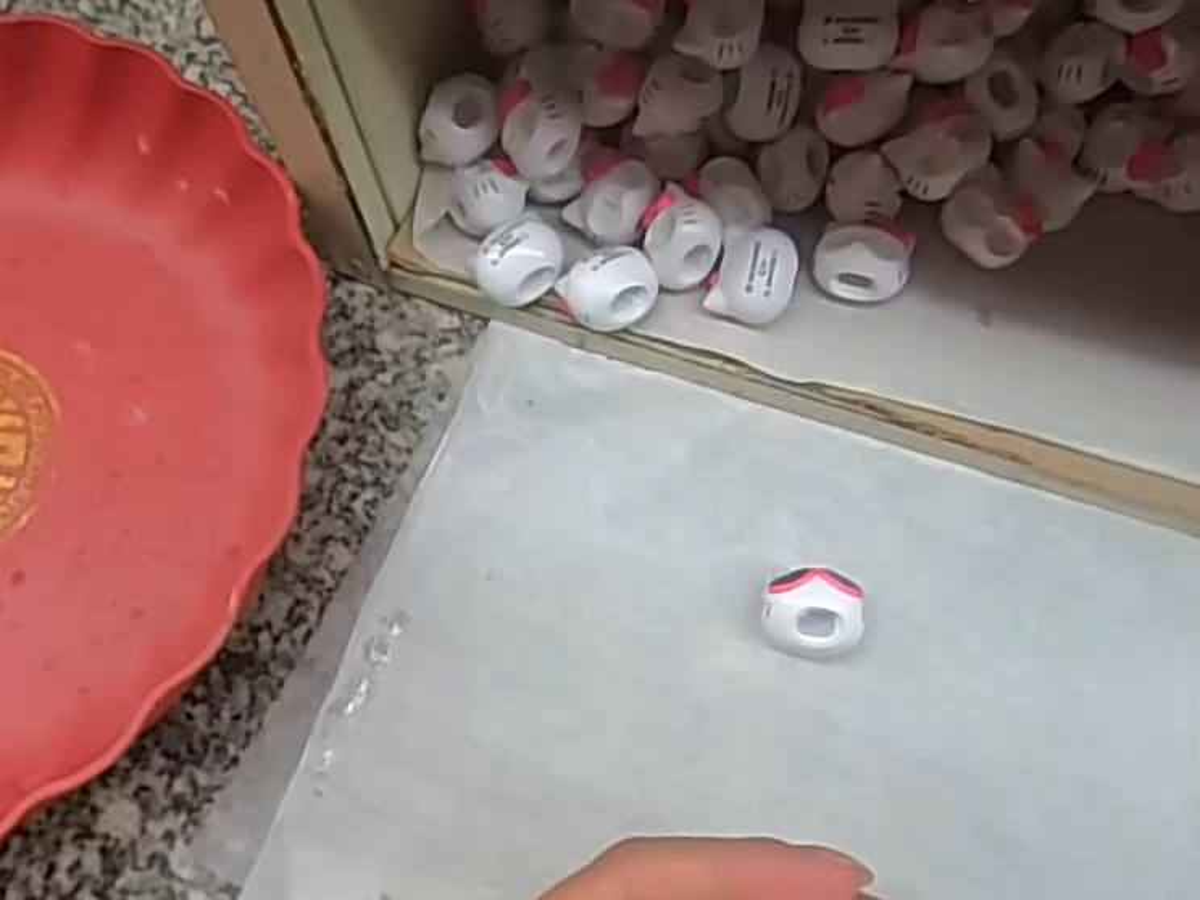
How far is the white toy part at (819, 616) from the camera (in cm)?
26.7
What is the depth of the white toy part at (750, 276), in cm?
28.6
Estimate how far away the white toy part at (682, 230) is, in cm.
28.5
